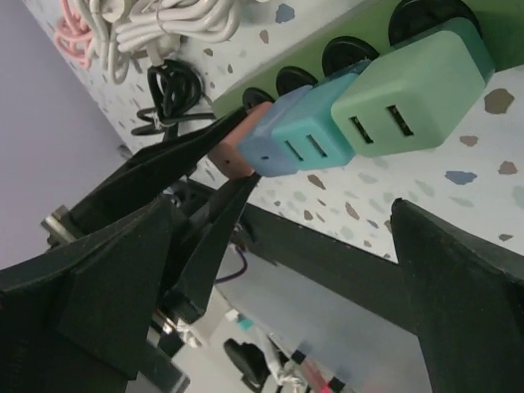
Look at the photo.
To align with the gripper, the pale green block-shaped plug near x=406, y=103 must be shifted in the image frame to the left.
On the horizontal axis of the image, the small pink rounded plastic block near x=224, y=156 is positioned relative to the gripper on the left.
versus the pale green block-shaped plug near x=406, y=103, the small pink rounded plastic block near x=224, y=156 in camera depth: farther
